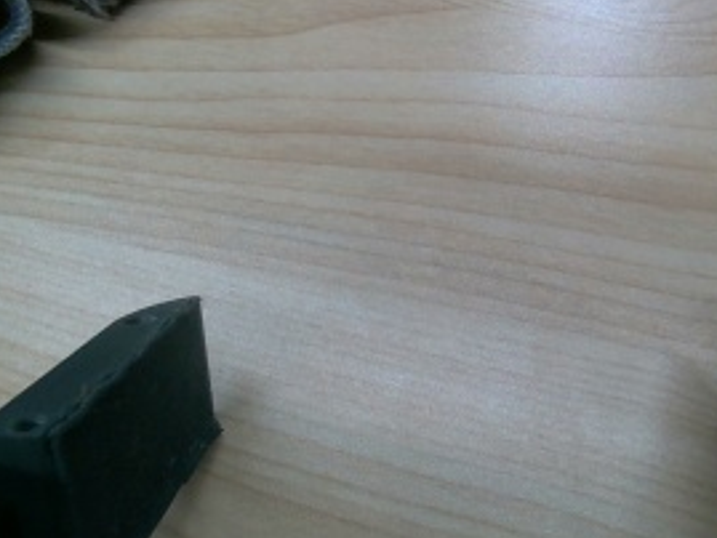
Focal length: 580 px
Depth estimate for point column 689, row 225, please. 110 millimetres, roughly.
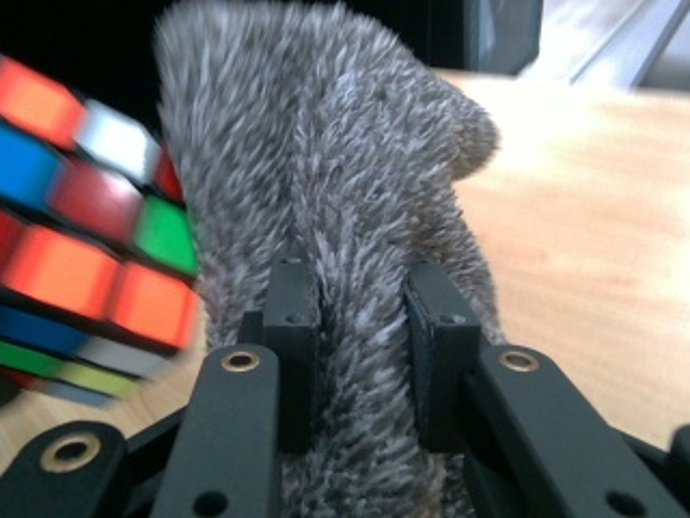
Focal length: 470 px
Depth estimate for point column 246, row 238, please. 105 millimetres, roughly.
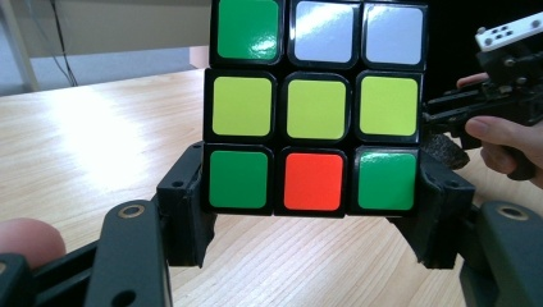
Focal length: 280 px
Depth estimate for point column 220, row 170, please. 78 millimetres, roughly.
